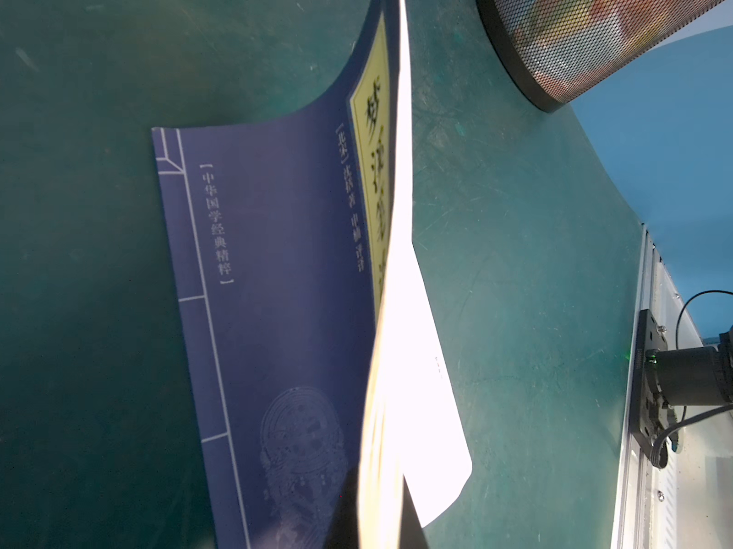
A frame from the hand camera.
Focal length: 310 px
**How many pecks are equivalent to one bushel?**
Four pecks

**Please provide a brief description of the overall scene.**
A thin book with a dark blue cover bearing Chinese characters is seen above a dark green surface, with its pages bent upward near the centre of the view. A black mesh container stands at the upper right. A light blue panel and a black device with cables are visible along the right side.

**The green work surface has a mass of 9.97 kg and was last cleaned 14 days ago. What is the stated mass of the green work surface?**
9.97 kg

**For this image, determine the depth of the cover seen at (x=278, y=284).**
128 mm

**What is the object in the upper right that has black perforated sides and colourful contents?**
A mesh container

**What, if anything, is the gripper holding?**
The gripper is holding a book by its edge.

